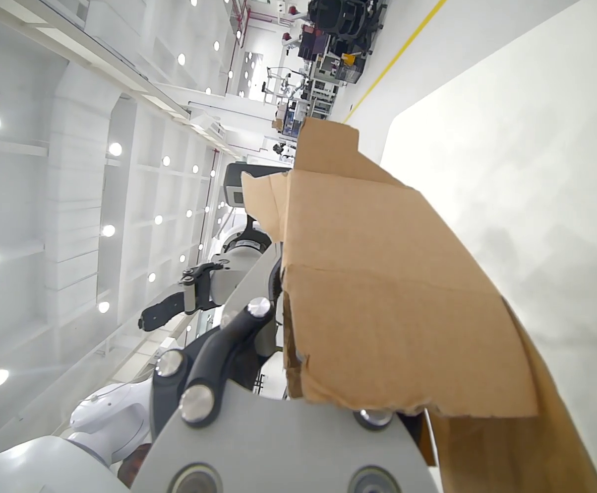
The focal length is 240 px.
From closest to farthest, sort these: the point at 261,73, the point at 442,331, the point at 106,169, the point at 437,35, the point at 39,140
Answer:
the point at 442,331 → the point at 437,35 → the point at 39,140 → the point at 106,169 → the point at 261,73

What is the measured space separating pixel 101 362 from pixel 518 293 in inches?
246.66

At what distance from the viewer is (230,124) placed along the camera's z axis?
16.874 ft

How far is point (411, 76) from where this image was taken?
185.4cm

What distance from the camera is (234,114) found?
497.8cm

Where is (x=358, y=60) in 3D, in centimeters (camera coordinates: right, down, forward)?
(88.4, -276.9, 326.7)

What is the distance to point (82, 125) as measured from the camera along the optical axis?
3518mm

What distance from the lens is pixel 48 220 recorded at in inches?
133.40

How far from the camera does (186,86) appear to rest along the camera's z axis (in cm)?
495.8

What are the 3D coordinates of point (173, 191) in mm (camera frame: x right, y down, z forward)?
(-3261, -1433, 5900)

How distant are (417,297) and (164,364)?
82mm

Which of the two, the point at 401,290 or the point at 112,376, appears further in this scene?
the point at 112,376

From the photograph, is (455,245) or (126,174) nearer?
(455,245)

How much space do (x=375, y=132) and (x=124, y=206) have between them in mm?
4757

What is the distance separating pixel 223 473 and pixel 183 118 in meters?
6.082

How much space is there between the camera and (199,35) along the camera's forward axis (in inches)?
196.21

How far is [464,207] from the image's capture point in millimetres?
283

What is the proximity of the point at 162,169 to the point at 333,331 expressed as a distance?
20.955 feet

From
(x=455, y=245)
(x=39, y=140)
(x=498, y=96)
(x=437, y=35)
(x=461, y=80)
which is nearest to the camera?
(x=455, y=245)

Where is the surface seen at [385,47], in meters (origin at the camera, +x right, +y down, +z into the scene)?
(1.022, -2.362, 2.571)

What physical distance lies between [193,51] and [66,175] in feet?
12.688

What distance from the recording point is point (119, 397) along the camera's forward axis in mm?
435

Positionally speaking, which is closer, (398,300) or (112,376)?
(398,300)
